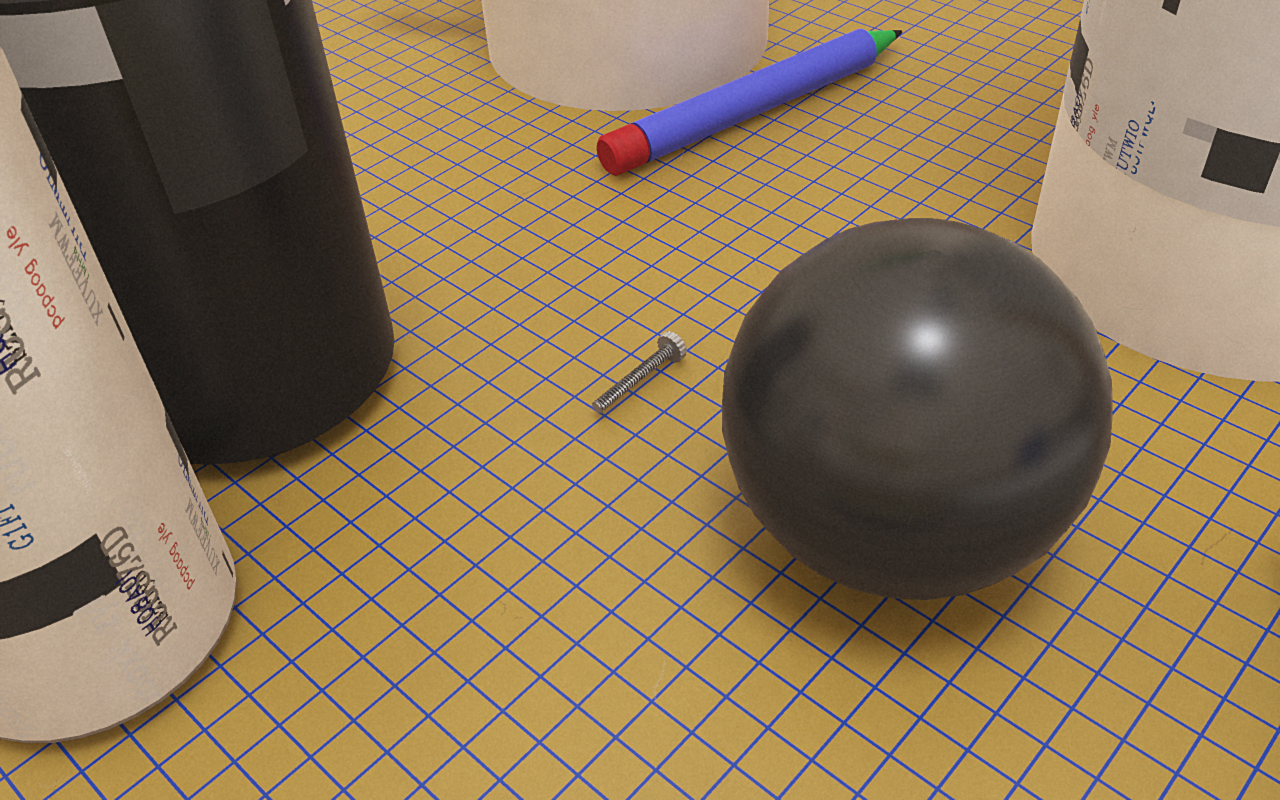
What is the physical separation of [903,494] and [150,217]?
0.440 ft

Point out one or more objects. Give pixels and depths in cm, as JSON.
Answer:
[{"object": "marker", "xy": [739, 100], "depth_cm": 33.4}]

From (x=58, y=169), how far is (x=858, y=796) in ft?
0.548

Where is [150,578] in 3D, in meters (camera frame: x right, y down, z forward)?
(-0.080, 0.029, 0.193)

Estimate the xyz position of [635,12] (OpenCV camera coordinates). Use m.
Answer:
(-0.001, -0.108, 0.329)

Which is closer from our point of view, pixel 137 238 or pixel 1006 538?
pixel 1006 538

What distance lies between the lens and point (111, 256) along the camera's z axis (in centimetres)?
20.7

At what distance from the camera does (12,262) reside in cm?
15.2

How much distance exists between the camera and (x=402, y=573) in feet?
0.752

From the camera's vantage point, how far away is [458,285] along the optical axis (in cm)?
29.4

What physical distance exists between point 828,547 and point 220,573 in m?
0.110

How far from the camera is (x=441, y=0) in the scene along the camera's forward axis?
409mm

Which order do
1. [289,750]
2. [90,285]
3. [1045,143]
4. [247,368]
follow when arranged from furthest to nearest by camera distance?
[1045,143] > [247,368] > [289,750] > [90,285]

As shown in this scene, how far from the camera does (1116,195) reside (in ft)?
0.822

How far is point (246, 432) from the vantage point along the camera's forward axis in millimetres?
240

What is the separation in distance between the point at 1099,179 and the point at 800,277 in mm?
97

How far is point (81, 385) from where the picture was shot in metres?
0.168

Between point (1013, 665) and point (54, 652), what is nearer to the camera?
point (54, 652)
